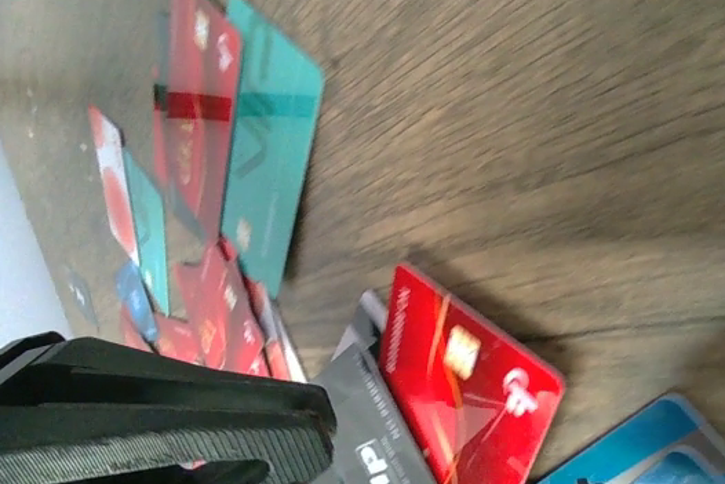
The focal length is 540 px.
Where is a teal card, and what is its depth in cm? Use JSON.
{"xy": [280, 87], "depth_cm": 16.0}
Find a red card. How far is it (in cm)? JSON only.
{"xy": [478, 400], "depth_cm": 12.8}
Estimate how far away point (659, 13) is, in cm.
8.0
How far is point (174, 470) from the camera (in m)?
0.16
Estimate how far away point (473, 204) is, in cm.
11.9
